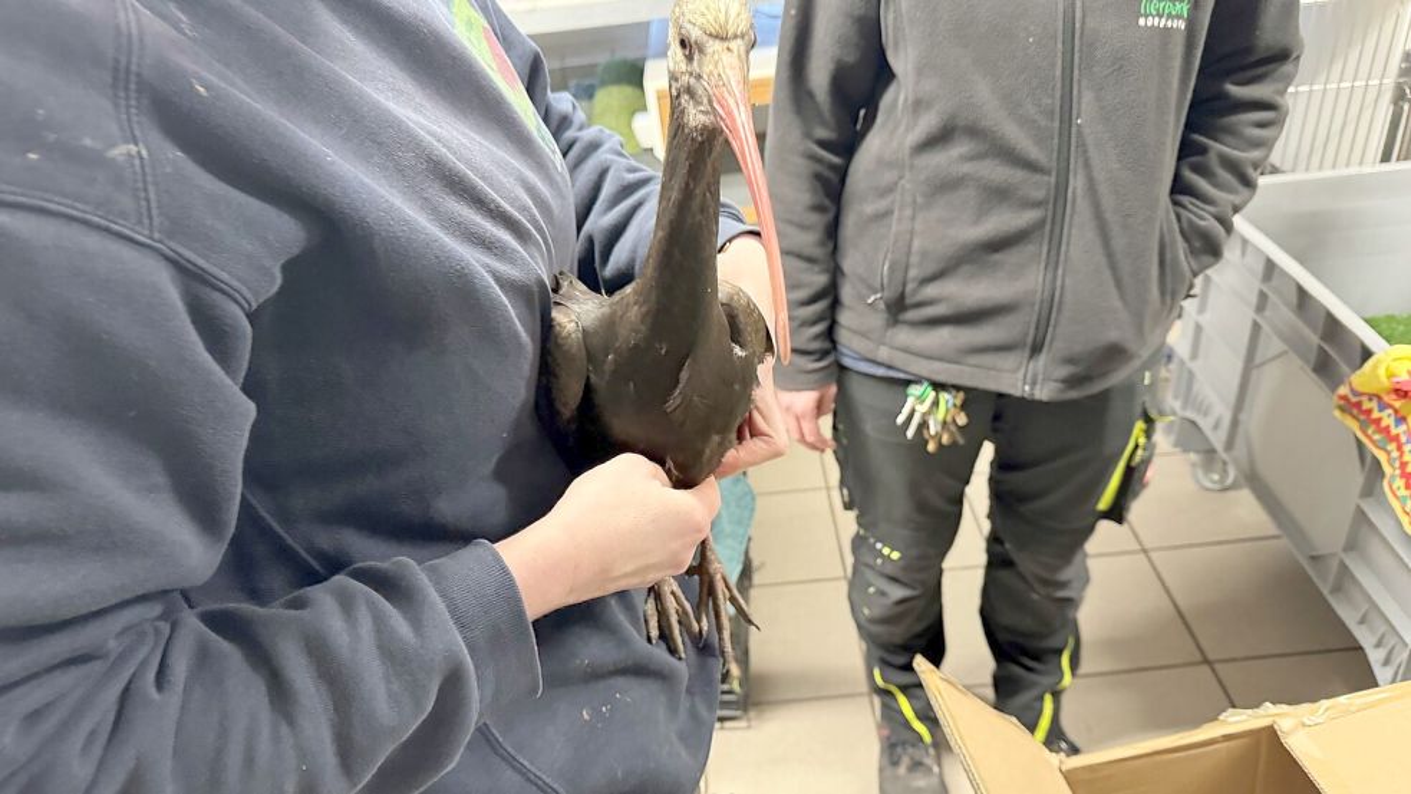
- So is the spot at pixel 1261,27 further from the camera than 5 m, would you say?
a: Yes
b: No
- b
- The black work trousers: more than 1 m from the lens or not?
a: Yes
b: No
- a
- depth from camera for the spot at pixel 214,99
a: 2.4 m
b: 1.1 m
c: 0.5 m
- b
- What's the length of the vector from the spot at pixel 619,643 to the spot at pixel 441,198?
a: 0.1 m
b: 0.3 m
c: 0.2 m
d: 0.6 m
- d
